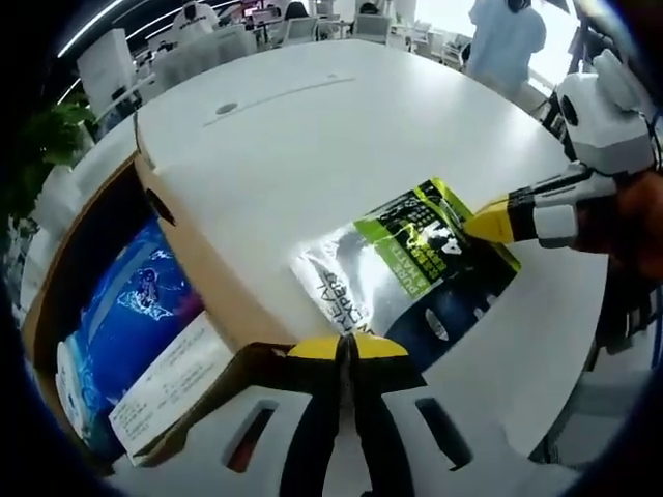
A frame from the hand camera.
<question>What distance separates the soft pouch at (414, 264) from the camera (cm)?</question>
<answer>I'd estimate 15.1 cm.</answer>
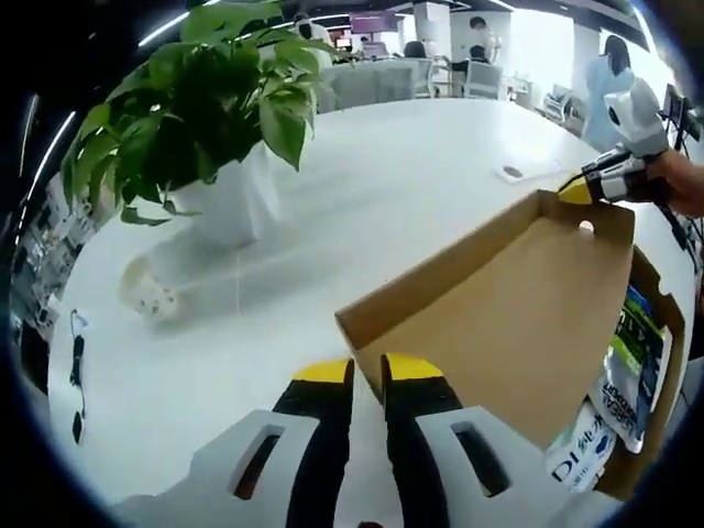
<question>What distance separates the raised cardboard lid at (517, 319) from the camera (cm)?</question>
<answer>I'd estimate 16.2 cm.</answer>
